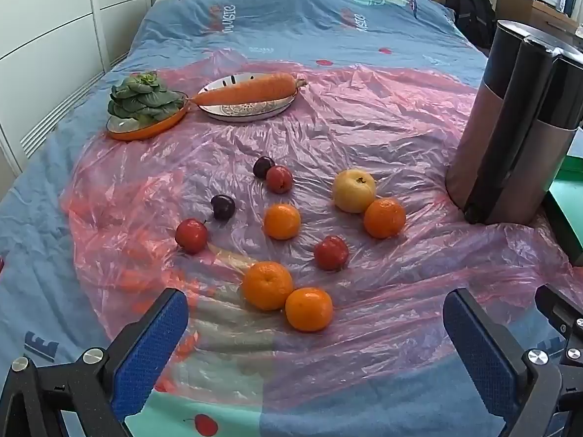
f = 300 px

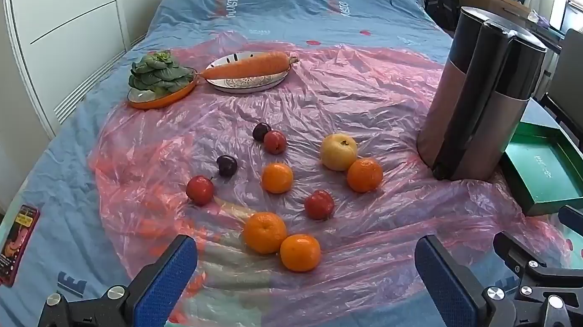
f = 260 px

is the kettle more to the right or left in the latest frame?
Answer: right
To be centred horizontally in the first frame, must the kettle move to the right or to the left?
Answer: left
